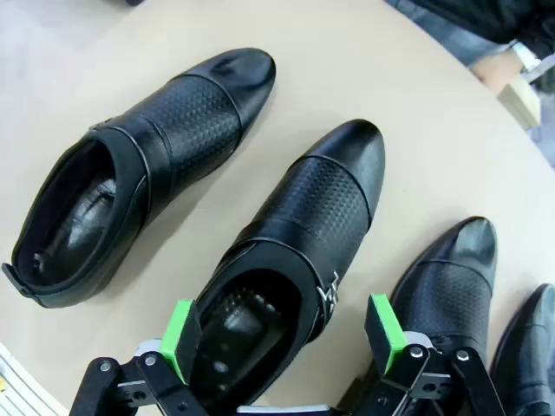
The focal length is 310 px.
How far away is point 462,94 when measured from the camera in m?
0.32

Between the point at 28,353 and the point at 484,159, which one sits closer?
the point at 28,353

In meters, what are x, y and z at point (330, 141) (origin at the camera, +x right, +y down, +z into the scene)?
(0.042, -0.059, 0.247)

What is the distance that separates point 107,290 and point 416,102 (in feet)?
1.17

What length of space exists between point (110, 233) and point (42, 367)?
0.19 meters

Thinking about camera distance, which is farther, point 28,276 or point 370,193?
point 370,193

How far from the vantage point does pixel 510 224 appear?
1.009ft

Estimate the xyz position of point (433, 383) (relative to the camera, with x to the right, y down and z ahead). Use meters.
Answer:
(0.050, 0.054, 0.083)

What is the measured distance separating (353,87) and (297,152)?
0.10 m

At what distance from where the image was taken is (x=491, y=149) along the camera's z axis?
318mm

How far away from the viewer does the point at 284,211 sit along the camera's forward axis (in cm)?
20.5

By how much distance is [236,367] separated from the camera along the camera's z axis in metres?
0.17

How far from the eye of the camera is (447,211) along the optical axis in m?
0.29

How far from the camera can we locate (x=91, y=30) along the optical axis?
0.27m

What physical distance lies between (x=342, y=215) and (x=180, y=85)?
15.3cm

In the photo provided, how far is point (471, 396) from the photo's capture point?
7.0cm

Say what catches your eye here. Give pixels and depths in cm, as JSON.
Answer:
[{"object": "lower-centre shoe", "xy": [313, 208], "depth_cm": 20.7}]

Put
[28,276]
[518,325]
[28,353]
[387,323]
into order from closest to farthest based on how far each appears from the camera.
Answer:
[387,323] → [28,276] → [28,353] → [518,325]
